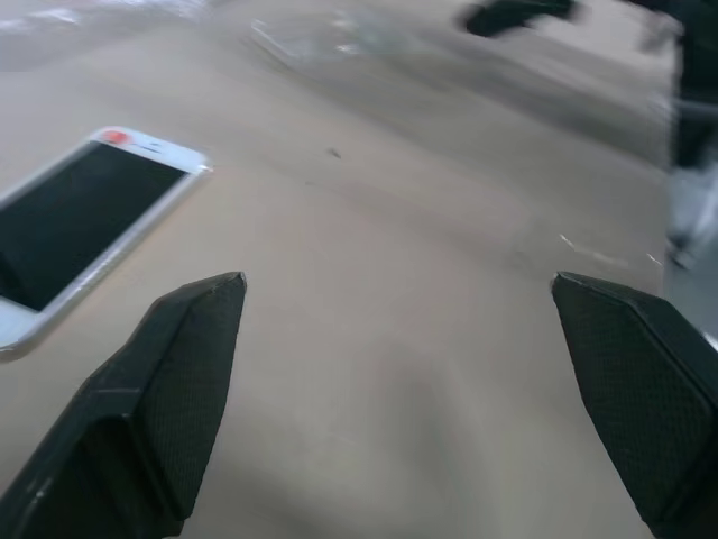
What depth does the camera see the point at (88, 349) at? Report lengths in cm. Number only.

13.7

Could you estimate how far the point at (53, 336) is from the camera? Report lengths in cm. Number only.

13.8

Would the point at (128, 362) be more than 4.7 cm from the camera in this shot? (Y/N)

Y

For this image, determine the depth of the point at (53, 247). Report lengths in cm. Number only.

15.8

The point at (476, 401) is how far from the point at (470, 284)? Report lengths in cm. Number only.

5.3

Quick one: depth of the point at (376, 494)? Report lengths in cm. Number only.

12.2

